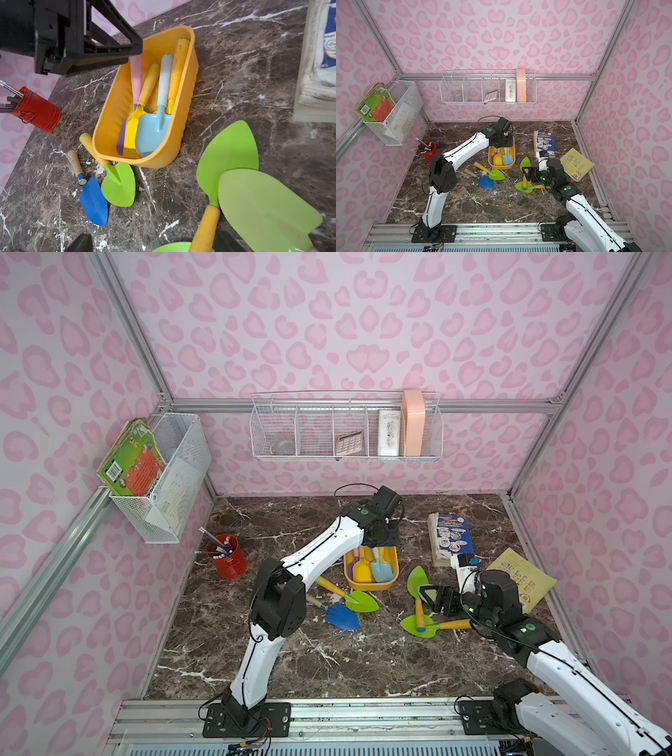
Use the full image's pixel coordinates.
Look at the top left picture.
Prompt: What translation, sideways and vertical only, points the jaws at the green shovel at [197, 251]? Answer in inches. Use signs: + is right and up.
Response: 2.0, -3.6

Prompt: Find the depth of the green shovel at [197, 251]. Answer in inches.
Response: 7.3

